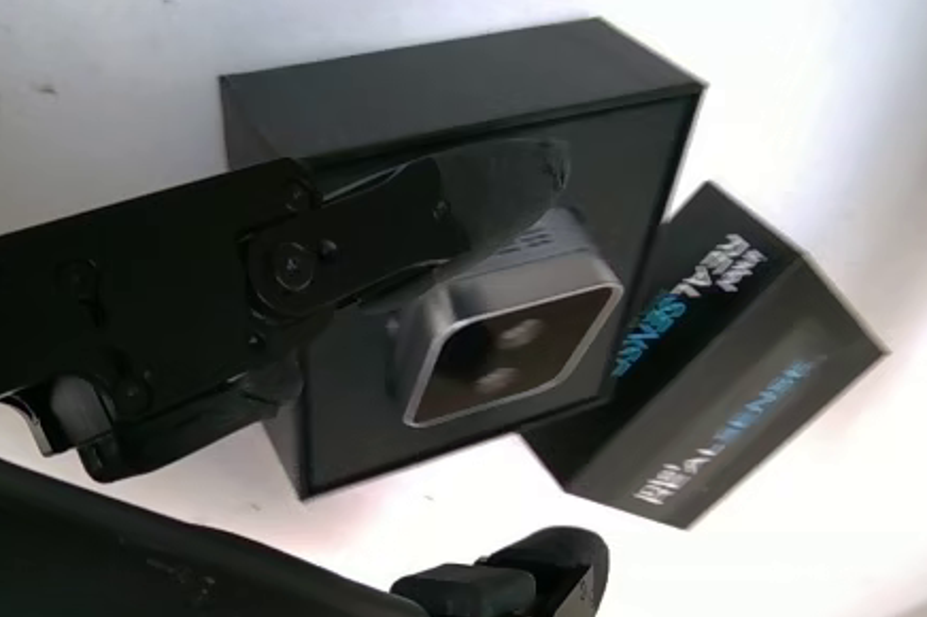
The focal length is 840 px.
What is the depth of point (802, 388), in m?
0.27
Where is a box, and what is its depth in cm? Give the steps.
Position in the image: (740, 343)
Edge pixels: (572, 491), (805, 258)
Apparent size = sqrt((805 - 572)^2 + (491 - 258)^2) = 330 px
Real size ≈ 9.0 cm
Distance from the camera = focal length * real size / apparent size = 840 * 9.0 / 330 = 22.9 cm
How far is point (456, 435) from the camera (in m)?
0.20
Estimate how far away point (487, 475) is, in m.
0.30
